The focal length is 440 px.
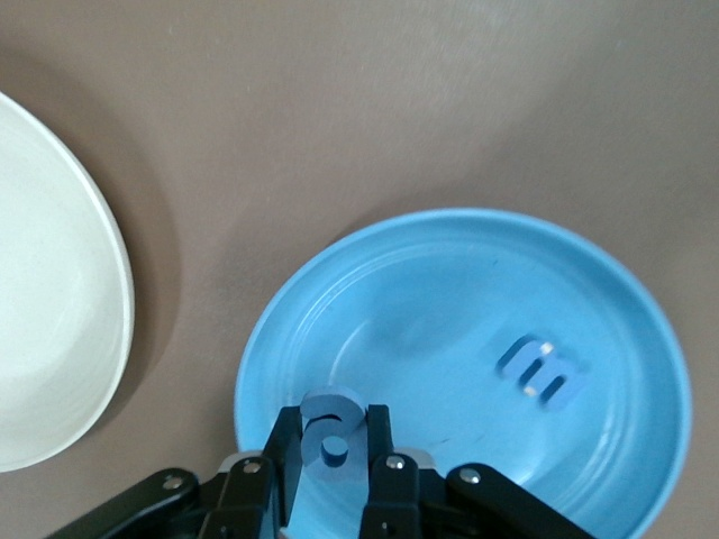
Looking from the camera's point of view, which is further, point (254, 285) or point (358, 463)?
point (254, 285)

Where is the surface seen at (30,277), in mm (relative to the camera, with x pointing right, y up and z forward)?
(-168, -3, 219)

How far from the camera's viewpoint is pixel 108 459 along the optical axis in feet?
0.81

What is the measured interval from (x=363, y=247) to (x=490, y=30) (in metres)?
0.10

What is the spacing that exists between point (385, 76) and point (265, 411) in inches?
6.49

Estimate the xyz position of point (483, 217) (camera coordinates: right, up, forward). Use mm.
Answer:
(48, 21, 171)

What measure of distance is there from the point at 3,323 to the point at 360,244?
0.643 ft

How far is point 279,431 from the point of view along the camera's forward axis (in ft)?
0.45

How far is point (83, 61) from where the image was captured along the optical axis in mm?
196

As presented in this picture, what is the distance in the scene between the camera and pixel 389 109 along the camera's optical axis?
19.1 cm

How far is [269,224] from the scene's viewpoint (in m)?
0.21

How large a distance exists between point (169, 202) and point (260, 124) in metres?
0.06

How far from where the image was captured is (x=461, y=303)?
0.666ft

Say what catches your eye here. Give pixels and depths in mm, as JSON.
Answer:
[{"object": "blue letter", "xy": [331, 434], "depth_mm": 148}, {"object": "blue plate", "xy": [607, 280], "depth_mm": 179}]

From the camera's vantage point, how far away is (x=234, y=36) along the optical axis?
189 millimetres

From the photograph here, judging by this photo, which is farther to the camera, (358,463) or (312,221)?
(312,221)

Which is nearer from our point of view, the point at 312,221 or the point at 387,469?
the point at 387,469

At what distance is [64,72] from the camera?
7.79 inches
